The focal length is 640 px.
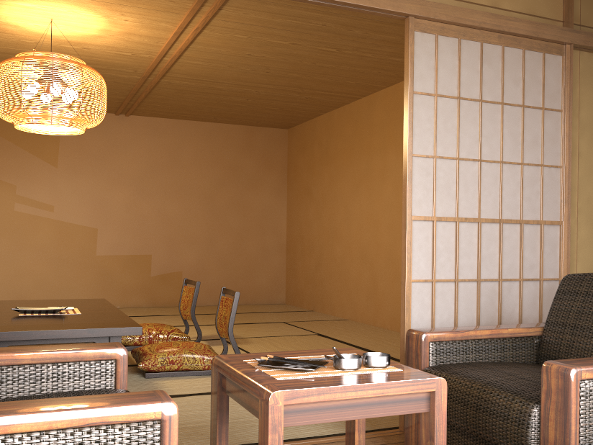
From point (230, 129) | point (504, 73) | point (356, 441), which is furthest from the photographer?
point (230, 129)

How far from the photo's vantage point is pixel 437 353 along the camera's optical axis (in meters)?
2.53

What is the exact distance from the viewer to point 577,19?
3.49 m

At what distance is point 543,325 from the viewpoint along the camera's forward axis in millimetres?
2773

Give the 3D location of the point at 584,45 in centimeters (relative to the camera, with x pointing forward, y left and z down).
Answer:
(340, -152, -93)

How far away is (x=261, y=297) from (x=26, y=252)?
312cm

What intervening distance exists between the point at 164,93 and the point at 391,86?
249 centimetres

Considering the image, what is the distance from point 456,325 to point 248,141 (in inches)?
247

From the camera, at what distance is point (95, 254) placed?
8104mm

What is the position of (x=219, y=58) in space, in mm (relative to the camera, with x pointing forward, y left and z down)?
(5716, 687, -1453)

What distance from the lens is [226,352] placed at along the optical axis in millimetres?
4630

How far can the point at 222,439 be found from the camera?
6.61 feet

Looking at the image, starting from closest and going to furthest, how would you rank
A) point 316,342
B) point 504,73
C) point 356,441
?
point 356,441
point 504,73
point 316,342

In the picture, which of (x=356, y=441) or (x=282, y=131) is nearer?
(x=356, y=441)

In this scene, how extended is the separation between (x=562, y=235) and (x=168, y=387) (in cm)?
238

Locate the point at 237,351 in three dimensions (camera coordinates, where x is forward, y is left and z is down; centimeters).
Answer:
(420, 39, 85)

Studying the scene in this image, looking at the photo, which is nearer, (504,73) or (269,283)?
(504,73)

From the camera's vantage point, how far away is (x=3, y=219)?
770 cm

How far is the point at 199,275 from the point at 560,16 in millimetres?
6133

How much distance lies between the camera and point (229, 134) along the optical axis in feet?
29.0

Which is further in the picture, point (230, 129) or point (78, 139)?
point (230, 129)

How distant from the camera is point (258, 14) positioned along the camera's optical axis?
4.60 m

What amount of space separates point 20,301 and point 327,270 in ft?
12.2
